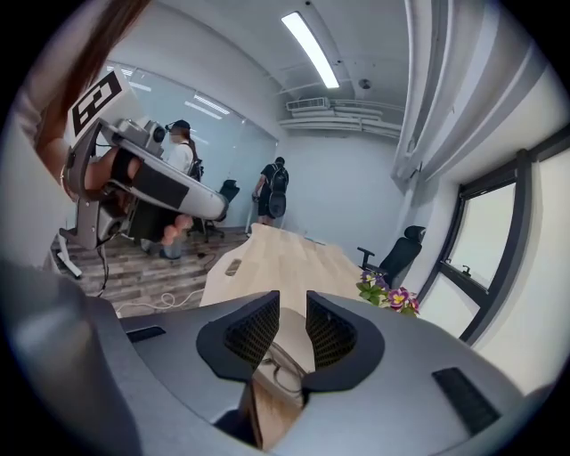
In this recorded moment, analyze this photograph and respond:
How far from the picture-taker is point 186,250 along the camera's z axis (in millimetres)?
1485

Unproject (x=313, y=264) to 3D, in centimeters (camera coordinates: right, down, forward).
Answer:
(11.5, 18.7, 65.9)

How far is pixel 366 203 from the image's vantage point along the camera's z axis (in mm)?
2318

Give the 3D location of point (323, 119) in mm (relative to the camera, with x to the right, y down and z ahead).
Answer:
(662, -2132, 2204)

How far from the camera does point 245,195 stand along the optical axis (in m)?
2.976

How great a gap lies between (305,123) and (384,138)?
169.8cm

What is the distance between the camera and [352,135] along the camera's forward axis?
2.367m

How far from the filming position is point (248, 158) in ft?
8.945

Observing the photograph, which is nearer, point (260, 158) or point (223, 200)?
point (223, 200)

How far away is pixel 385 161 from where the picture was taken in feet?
6.806

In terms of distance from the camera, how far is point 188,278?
1.099 meters

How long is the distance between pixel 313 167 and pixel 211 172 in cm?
212.6

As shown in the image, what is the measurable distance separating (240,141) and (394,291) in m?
3.182

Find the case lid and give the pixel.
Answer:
(291, 332)

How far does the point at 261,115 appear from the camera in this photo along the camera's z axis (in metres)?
2.430

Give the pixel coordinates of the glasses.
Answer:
(278, 364)

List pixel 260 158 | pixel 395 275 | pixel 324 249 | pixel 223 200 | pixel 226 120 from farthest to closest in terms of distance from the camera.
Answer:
pixel 260 158, pixel 226 120, pixel 395 275, pixel 324 249, pixel 223 200

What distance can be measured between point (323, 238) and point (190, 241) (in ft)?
8.034

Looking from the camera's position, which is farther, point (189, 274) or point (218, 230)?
point (218, 230)
